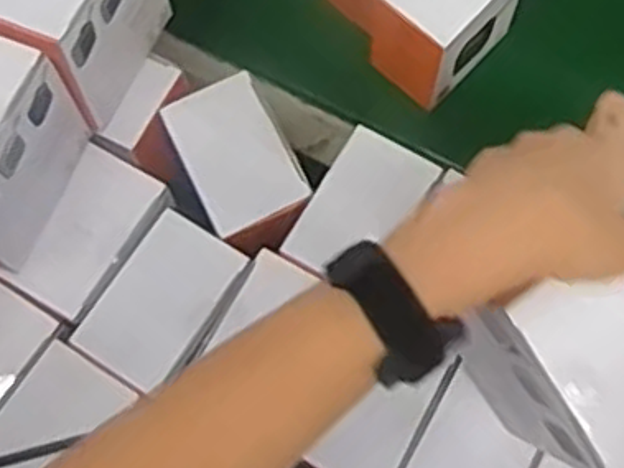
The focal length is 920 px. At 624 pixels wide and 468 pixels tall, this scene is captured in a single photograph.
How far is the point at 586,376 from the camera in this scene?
0.419 metres

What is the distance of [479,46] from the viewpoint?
68.6 centimetres

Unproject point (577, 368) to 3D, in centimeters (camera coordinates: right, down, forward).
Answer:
(12.1, 6.0, 41.7)

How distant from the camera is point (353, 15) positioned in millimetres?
665

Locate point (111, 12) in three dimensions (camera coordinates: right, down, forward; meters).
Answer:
(-0.113, -0.126, 0.523)

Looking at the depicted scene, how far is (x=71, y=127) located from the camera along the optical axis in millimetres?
545

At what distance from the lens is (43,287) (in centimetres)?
56.3

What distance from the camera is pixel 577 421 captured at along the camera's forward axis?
415mm

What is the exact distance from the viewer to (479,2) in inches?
24.02

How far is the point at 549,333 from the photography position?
41.4cm

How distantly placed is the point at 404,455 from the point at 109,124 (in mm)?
271

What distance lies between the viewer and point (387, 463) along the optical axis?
0.535 metres

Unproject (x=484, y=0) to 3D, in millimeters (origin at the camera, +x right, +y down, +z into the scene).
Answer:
(118, -159, 610)

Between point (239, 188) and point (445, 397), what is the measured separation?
0.584ft
